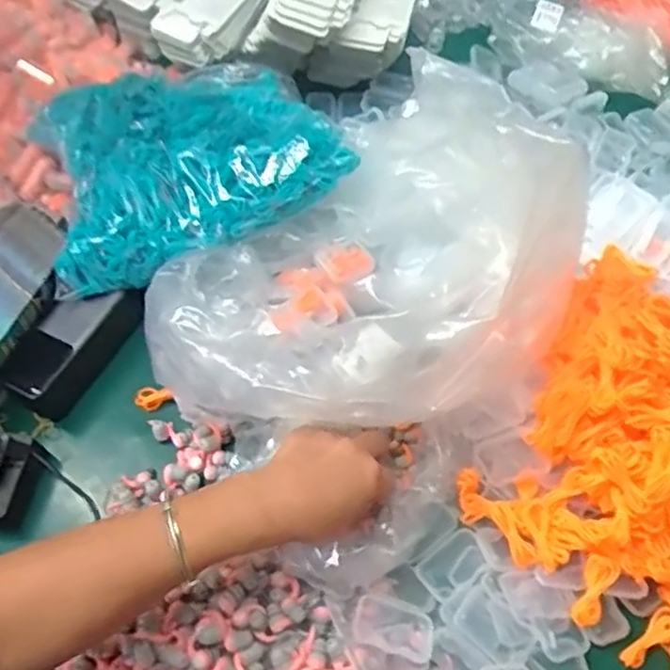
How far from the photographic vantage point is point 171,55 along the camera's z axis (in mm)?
820

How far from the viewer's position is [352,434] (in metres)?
0.519

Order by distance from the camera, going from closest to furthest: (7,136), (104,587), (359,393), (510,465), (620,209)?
(104,587) → (359,393) → (510,465) → (620,209) → (7,136)

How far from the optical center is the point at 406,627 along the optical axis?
1.616ft

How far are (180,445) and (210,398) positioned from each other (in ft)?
0.332

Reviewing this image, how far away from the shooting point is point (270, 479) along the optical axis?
0.452m

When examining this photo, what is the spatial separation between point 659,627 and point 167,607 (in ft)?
1.150

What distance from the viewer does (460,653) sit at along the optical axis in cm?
48.3

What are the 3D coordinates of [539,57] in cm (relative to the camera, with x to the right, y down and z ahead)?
(23.4, -31.7, 77.4)

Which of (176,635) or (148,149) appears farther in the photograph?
(148,149)

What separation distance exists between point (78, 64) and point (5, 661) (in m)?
0.681

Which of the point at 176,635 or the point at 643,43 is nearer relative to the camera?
the point at 176,635

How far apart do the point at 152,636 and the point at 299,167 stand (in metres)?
0.390

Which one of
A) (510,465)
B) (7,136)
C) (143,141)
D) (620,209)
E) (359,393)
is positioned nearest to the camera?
(359,393)

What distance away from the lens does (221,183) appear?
1.975 ft

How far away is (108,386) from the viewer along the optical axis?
62.9 cm

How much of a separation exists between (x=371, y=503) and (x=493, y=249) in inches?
8.70

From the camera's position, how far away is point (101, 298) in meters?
0.626

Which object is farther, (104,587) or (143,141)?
(143,141)

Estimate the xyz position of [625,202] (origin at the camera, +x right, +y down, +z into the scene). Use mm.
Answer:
(252, -115, 587)

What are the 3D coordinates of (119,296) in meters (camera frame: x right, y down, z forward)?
(-0.198, -0.035, 0.623)

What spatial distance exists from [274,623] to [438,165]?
37.2 cm

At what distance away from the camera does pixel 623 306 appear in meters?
0.503
